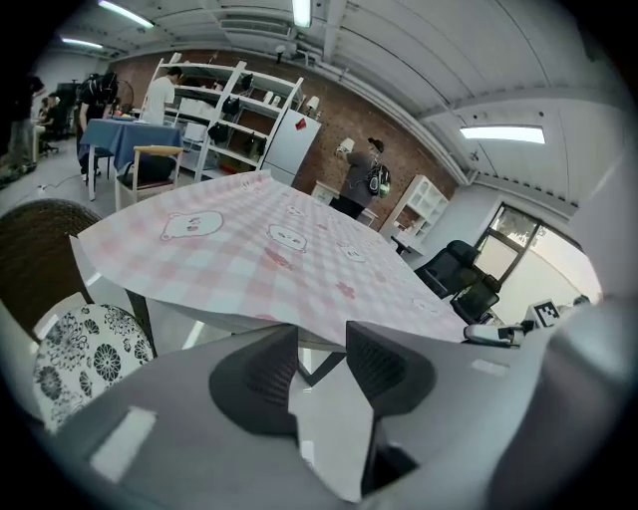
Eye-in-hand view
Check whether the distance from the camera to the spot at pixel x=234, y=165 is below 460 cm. yes
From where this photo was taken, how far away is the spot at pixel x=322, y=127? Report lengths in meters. approximately 2.201 m
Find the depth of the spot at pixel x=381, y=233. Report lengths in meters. approximately 3.153 m
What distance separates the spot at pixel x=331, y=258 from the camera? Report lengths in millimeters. approximately 284 mm
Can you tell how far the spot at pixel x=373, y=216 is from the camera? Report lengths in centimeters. approximately 249.9 cm
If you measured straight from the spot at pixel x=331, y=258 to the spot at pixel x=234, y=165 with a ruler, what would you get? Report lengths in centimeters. approximately 294.1 cm
